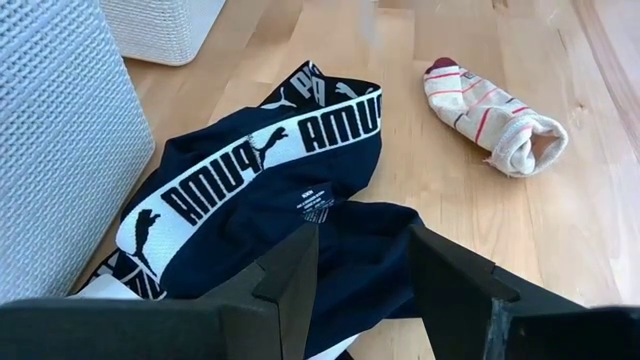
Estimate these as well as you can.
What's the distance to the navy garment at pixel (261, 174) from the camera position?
21.9 cm.
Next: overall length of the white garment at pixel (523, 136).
12.5 cm.
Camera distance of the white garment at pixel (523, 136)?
23.1 cm.
